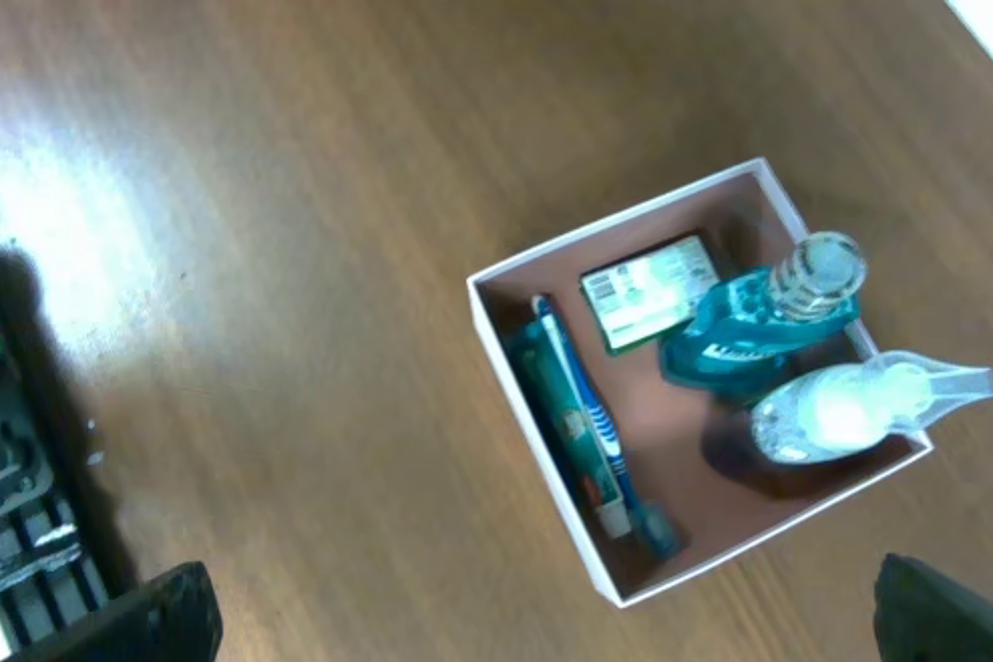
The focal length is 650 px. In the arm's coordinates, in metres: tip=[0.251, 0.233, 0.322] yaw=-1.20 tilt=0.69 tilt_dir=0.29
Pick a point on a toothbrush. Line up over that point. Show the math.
Toothbrush: at (646, 512)
Going straight down, the gripper lands at: (499, 550)
Error right in the image: about 0.092 m
Error up in the image: about 0.024 m
Image right, in the arm's axes = (cos(yaw), sin(yaw)) = (cos(-1.20), sin(-1.20)) = (0.362, -0.932)
Image up, in the arm's axes = (-sin(yaw), cos(yaw)) = (0.932, 0.362)
Move = error right * image right + error up * image up = 0.092 * (0.362, -0.932) + 0.024 * (0.932, 0.362) = (0.056, -0.077) m
Target = tip + move = (0.251, 0.233) + (0.056, -0.077) = (0.307, 0.156) m
Distance to move = sqrt(0.056^2 + (-0.077)^2) = 0.095 m
Lined up before moving (within 0.02 m)? 0.095 >= 0.02, so no
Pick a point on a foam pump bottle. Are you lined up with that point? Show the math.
Foam pump bottle: at (851, 403)
Going straight down, the gripper lands at: (499, 550)
Error right in the image: about 0.162 m
Error up in the image: about 0.070 m
Image right, in the arm's axes = (cos(yaw), sin(yaw)) = (cos(-1.20), sin(-1.20)) = (0.362, -0.932)
Image up, in the arm's axes = (-sin(yaw), cos(yaw)) = (0.932, 0.362)
Move = error right * image right + error up * image up = 0.162 * (0.362, -0.932) + 0.070 * (0.932, 0.362) = (0.124, -0.126) m
Target = tip + move = (0.251, 0.233) + (0.124, -0.126) = (0.375, 0.107) m
Distance to move = sqrt(0.124^2 + (-0.126)^2) = 0.177 m
Lined up (within 0.02 m)? 0.177 >= 0.02, so no
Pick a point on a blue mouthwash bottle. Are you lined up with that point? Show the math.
Blue mouthwash bottle: at (770, 312)
Going straight down, the gripper lands at: (499, 550)
Error right in the image: about 0.126 m
Error up in the image: about 0.113 m
Image right, in the arm's axes = (cos(yaw), sin(yaw)) = (cos(-1.20), sin(-1.20)) = (0.362, -0.932)
Image up, in the arm's axes = (-sin(yaw), cos(yaw)) = (0.932, 0.362)
Move = error right * image right + error up * image up = 0.126 * (0.362, -0.932) + 0.113 * (0.932, 0.362) = (0.151, -0.077) m
Target = tip + move = (0.251, 0.233) + (0.151, -0.077) = (0.402, 0.156) m
Distance to move = sqrt(0.151^2 + (-0.077)^2) = 0.169 m
Lined up (within 0.02 m)? 0.169 >= 0.02, so no
